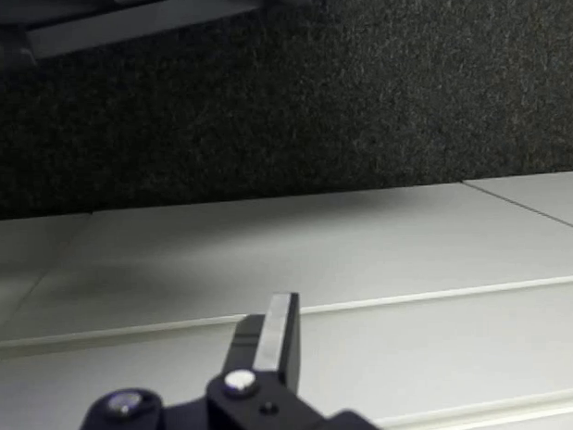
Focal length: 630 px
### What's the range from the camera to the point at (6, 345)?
0.508 m

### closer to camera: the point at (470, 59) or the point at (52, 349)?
the point at (52, 349)

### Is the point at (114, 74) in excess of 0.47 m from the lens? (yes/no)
yes

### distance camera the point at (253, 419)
0.106 m

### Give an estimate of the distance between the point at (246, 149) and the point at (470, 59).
0.460 m

